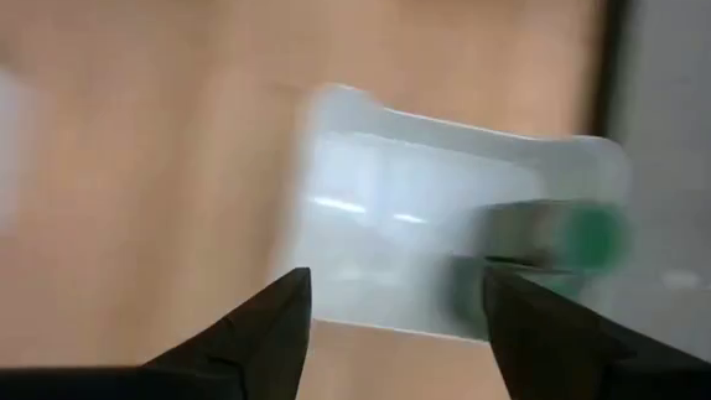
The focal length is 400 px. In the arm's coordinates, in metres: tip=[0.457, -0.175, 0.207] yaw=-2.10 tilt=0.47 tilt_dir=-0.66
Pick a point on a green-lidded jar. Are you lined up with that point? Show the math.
Green-lidded jar: at (553, 244)
Where the gripper would land: (355, 266)
Offset right in the image ≈ 0.107 m
Offset up in the image ≈ 0.014 m
Image right, in the arm's axes = (cos(yaw), sin(yaw)) = (cos(-2.10), sin(-2.10)) = (-0.505, -0.863)
Image up, in the arm's axes = (-sin(yaw), cos(yaw)) = (0.863, -0.505)
Move = offset right · image right + offset up · image up = 0.107 · (-0.505, -0.863) + 0.014 · (0.863, -0.505) = (-0.042, -0.099) m
Target = tip + move = (0.457, -0.175) + (-0.042, -0.099) = (0.415, -0.274) m
Distance to move = √((-0.042)² + (-0.099)²) = 0.108 m
Lined up (within 0.02 m)? 0.108 ≥ 0.02, so no
